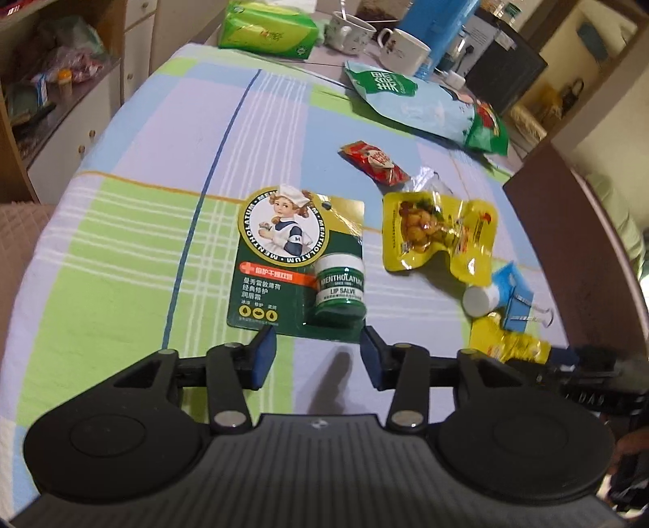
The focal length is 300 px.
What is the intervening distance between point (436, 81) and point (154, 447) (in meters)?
0.820

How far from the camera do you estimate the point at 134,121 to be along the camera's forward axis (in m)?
0.210

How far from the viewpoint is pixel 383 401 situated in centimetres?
17.5

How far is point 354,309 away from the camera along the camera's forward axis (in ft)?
0.552

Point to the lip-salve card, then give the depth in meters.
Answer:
(298, 260), 0.203 meters

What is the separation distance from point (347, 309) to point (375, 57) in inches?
23.26

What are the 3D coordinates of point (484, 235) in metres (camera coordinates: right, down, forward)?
(0.149, -0.021, 0.244)

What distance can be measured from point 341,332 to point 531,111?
4.978 m

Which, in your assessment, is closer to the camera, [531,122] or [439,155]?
[439,155]

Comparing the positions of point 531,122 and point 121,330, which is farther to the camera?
point 531,122

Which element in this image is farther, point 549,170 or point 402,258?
point 549,170

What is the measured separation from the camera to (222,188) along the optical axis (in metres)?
0.210

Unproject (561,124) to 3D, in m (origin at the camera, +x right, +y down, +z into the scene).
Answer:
(1.763, -0.979, 1.507)

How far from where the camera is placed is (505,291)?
242mm

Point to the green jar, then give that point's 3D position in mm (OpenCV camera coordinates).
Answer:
(340, 289), at (12, 17, 170)

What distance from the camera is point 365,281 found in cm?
21.7

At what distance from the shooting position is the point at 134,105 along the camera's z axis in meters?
0.219

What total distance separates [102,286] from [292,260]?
125 mm

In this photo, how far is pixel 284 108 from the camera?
291 mm
